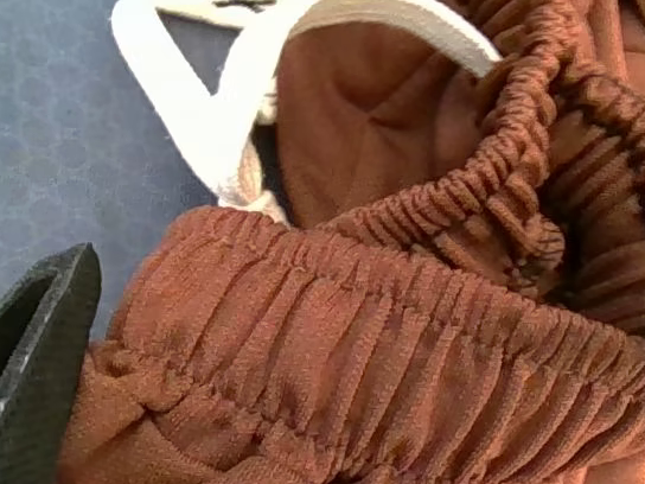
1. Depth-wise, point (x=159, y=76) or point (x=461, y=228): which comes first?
point (x=461, y=228)
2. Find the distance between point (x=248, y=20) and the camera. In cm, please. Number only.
19.3
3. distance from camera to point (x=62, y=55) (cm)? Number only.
17.9
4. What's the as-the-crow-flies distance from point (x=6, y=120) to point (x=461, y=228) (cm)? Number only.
10.3
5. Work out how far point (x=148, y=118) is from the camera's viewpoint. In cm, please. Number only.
18.5
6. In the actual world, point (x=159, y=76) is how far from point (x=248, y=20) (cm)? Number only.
3.6
